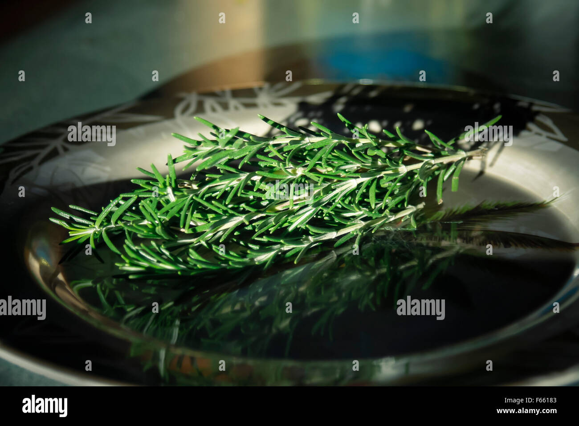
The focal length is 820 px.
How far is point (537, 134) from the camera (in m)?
0.359
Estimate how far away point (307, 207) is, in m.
0.300
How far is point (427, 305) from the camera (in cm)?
28.4
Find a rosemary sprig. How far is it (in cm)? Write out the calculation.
Pixel: (267, 198)
Opposite edges: (65, 242), (482, 154)
Size in the image = √((482 − 65)² + (242 − 154)²) = 426 px
Actual size ≈ 16.0 cm
Distance = focal length × actual size / size in the image = 820 × 16.0 / 426 = 30.8 cm
